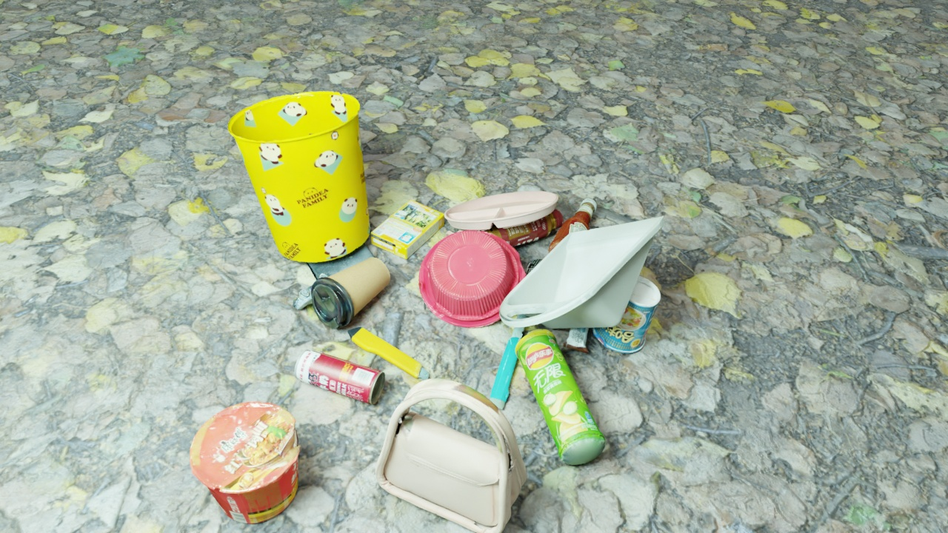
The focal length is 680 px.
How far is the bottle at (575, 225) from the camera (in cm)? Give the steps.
Edges: (595, 201), (549, 252)
Physical size across the line of sight: about 13.9 cm
Apparent size = sqrt((595 - 549)^2 + (252 - 201)^2) = 69 px
Distance = focal length * physical size / apparent size = 680 * 13.9 / 69 = 137.0 cm
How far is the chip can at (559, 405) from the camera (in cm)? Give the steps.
Edges: (525, 333), (589, 462)
Physical size across the line of sight: about 22.2 cm
Apparent size = sqrt((589 - 525)^2 + (462 - 333)^2) = 144 px
Distance = focal length * physical size / apparent size = 680 * 22.2 / 144 = 104.8 cm
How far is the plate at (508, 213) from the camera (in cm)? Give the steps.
Edges: (445, 219), (558, 200)
Physical size across the line of sight: about 22.8 cm
Apparent size = sqrt((558 - 445)^2 + (219 - 200)^2) = 115 px
Distance = focal length * physical size / apparent size = 680 * 22.8 / 115 = 134.8 cm
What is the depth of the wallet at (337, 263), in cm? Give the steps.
Edges: (312, 272), (370, 251)
Physical size across the line of sight: about 11.9 cm
Apparent size = sqrt((370 - 312)^2 + (272 - 251)^2) = 62 px
Distance = focal length * physical size / apparent size = 680 * 11.9 / 62 = 130.5 cm
